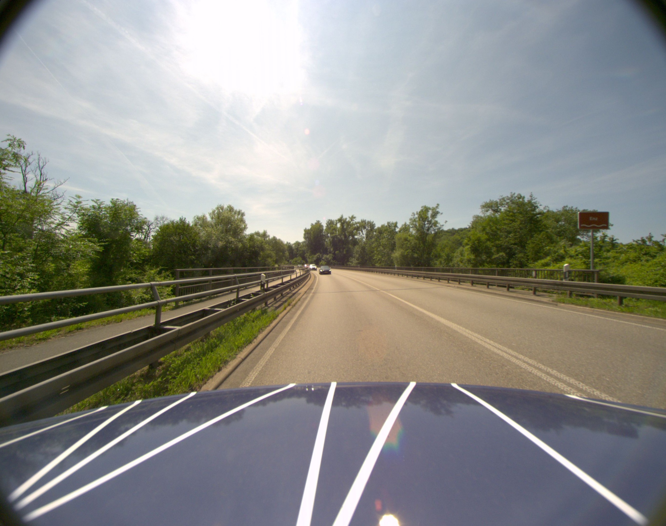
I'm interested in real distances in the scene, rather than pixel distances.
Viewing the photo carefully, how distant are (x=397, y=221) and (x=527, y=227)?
30155mm

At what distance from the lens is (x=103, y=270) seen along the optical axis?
29.8 feet

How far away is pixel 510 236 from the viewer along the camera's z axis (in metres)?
26.8

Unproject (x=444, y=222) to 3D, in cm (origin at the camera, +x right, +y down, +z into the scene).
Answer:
(1547, -607, 3272)

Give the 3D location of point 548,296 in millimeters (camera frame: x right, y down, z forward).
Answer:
(8735, 1242, 9554)

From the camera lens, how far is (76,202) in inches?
292

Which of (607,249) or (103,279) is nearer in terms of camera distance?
(103,279)

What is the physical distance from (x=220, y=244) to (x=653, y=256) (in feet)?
125

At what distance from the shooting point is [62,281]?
6933mm

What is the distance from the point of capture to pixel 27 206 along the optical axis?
6269mm

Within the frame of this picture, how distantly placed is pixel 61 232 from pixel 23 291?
266cm

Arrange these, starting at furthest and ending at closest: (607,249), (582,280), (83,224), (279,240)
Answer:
(279,240), (607,249), (582,280), (83,224)

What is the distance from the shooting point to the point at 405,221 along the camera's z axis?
183ft

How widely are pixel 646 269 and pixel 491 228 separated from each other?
22978 millimetres

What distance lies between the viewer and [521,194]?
2759cm

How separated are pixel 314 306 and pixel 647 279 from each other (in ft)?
37.5

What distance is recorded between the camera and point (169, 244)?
105ft

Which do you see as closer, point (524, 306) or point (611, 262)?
point (524, 306)

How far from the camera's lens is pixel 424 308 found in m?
8.22

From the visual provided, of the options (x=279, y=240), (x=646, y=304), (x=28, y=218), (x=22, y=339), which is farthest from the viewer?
(x=279, y=240)

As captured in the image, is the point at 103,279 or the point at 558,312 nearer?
the point at 558,312

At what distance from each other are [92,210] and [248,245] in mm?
29249

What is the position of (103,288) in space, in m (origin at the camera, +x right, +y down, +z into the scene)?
(-8.78, 0.86, 8.89)
